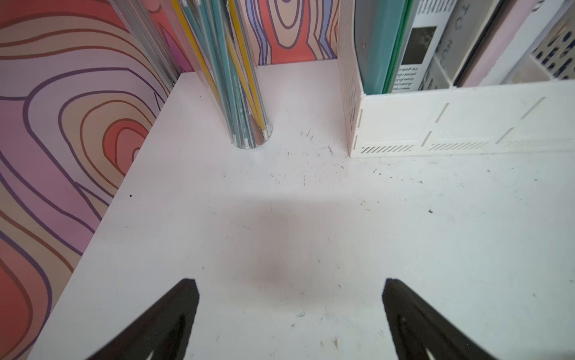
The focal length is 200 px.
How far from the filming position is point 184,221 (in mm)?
252

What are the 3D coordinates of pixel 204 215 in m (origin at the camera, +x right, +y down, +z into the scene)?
(-0.105, 0.045, 0.252)

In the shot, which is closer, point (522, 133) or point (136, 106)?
point (522, 133)

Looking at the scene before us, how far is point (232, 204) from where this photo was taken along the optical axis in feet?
0.83

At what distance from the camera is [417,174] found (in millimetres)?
242

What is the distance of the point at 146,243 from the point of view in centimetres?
24.4

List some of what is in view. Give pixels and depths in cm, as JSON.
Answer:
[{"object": "white file holder", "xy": [436, 124], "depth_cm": 21.3}]

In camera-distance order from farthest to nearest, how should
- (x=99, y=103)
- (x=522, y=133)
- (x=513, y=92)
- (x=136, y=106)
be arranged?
1. (x=136, y=106)
2. (x=99, y=103)
3. (x=522, y=133)
4. (x=513, y=92)

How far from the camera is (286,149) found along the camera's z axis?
289mm

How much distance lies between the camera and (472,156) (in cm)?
24.5

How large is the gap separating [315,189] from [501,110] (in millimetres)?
197

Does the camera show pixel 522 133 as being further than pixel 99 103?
No

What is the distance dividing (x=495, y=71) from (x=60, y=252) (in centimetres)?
55.7

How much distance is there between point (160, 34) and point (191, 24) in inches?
12.64

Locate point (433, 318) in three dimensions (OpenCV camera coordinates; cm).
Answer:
(4.9, 4.5, 6.8)

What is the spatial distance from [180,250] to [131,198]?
0.12 m

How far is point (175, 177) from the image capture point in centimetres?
28.9

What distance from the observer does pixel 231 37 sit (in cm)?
18.8
